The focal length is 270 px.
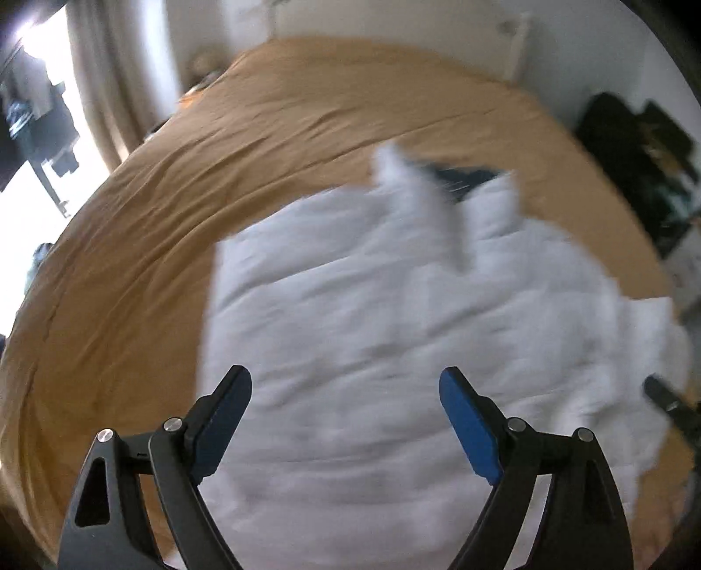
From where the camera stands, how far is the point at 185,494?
1.60 inches

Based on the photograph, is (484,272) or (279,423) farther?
(484,272)

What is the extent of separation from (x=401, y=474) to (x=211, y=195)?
377mm

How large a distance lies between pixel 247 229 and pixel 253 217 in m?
0.025

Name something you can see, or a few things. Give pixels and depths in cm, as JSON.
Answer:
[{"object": "white quilted jacket", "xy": [394, 333], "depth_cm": 22.0}, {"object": "tan-covered bed", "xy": [184, 228], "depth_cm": 28.1}]

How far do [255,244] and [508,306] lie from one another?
10.76 inches

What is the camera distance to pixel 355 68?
68.9 centimetres

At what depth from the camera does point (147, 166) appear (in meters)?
0.354

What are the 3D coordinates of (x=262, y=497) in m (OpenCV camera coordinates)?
(-0.060, 0.143, 0.144)

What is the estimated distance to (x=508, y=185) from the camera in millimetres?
295

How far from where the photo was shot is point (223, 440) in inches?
2.98

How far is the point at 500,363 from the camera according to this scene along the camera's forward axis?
0.724ft

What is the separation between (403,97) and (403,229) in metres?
0.533

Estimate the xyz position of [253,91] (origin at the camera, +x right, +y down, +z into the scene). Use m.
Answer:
(-0.252, -0.553, 0.544)

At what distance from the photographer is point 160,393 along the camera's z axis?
0.185m

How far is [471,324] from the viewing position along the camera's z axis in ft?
0.769

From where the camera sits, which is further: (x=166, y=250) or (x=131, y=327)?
(x=166, y=250)

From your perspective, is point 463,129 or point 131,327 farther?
point 463,129
